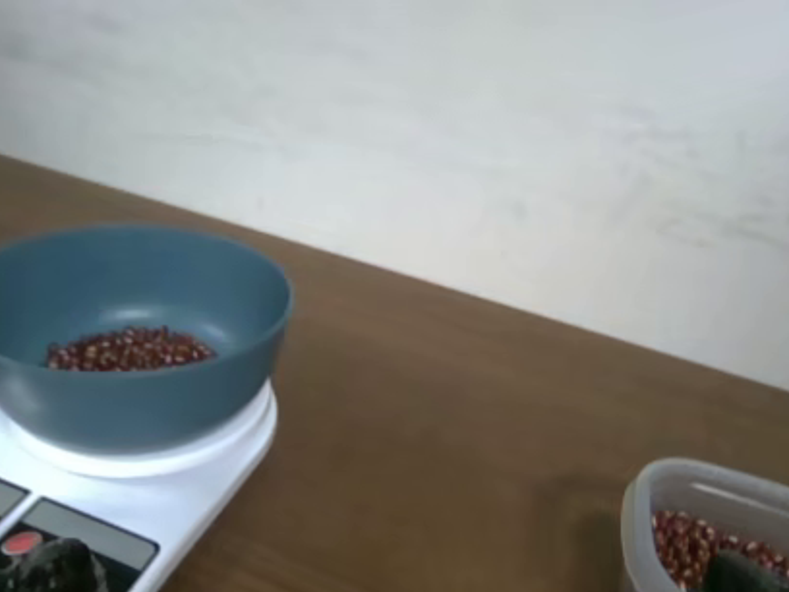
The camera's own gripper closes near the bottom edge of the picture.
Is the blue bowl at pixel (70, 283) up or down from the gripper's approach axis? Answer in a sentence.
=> In the gripper's frame, pointing straight at the blue bowl at pixel (70, 283) requires the gripper to move down.
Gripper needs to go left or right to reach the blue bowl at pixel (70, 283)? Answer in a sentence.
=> Relative to the end effector, the blue bowl falls on the left.
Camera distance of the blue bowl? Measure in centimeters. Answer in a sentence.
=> The camera is separated from the blue bowl by 37.7 centimeters.
